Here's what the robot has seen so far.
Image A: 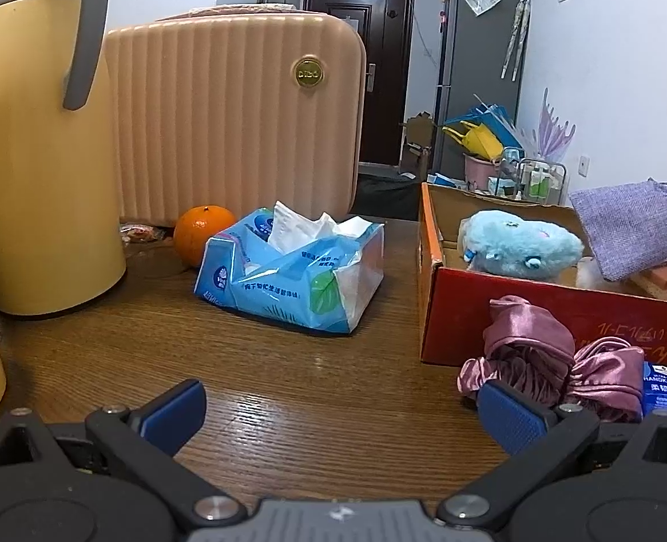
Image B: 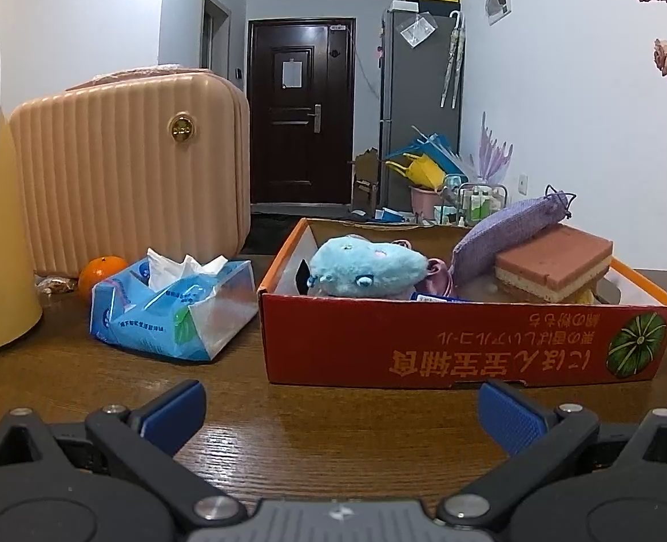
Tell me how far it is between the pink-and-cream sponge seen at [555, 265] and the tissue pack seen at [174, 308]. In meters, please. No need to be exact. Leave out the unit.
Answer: 0.3
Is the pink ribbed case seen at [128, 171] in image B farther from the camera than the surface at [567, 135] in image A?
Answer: No
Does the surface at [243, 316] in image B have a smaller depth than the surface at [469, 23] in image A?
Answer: Yes
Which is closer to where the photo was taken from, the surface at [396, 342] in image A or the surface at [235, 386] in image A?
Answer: surface at [235, 386] in image A
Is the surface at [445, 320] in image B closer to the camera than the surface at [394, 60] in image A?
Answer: Yes
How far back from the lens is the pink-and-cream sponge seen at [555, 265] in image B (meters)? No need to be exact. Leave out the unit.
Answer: 0.3
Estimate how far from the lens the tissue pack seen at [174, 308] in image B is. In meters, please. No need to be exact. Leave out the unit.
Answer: 0.3
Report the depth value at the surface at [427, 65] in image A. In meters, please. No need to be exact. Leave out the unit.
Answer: 4.0
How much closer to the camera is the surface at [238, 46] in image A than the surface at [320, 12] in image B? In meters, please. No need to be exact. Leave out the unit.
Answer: 3.6
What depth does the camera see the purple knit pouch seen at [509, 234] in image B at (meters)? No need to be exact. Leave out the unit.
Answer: 0.3
